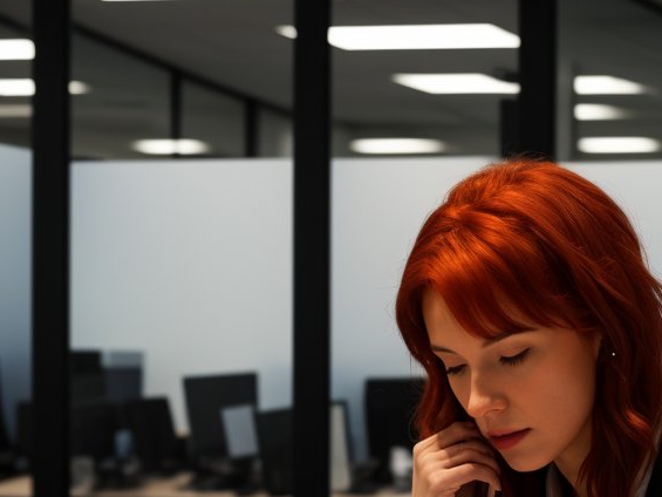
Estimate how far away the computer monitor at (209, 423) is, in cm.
501.6
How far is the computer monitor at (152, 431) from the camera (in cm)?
523.0
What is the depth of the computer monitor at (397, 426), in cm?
504.3
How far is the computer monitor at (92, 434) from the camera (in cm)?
468.0
